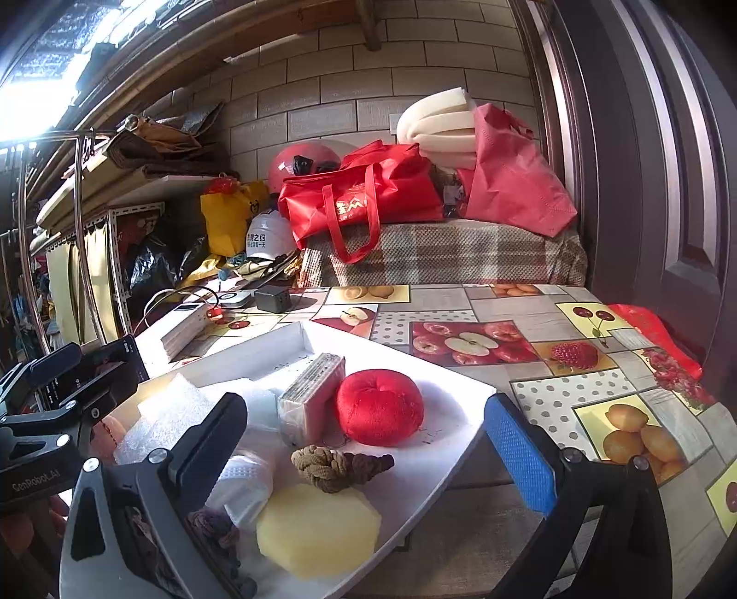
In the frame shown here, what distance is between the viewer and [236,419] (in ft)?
0.310

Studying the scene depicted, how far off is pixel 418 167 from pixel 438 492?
2.230 feet

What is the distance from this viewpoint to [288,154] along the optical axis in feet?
2.458

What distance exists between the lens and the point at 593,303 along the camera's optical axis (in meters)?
0.408

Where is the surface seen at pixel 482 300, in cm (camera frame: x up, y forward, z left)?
(2.0, 47.4, -20.8)

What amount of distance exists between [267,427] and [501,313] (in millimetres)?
382

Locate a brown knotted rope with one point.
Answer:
(336, 466)

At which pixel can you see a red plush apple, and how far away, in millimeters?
[379, 407], 186 millimeters

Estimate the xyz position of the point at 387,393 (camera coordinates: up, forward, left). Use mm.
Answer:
(-57, 194, -16)

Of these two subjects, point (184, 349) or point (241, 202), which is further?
point (241, 202)

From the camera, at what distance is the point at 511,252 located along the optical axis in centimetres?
58.7

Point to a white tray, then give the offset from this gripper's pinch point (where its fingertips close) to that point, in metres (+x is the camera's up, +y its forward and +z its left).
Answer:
(442, 392), offset (-0.031, 0.099, -0.065)

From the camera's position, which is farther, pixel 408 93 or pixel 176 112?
pixel 176 112

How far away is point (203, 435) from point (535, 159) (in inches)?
30.03

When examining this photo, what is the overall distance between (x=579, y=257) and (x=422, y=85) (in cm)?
79.0

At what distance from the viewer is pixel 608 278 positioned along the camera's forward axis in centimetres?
54.4

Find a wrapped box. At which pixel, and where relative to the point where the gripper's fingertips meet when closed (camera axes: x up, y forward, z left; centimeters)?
(311,396), offset (-2.2, 6.1, 3.9)

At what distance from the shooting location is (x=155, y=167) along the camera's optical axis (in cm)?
56.9

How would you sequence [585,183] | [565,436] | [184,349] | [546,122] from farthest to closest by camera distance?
1. [546,122]
2. [585,183]
3. [184,349]
4. [565,436]

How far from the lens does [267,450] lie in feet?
0.571

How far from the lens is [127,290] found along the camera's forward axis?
0.775m
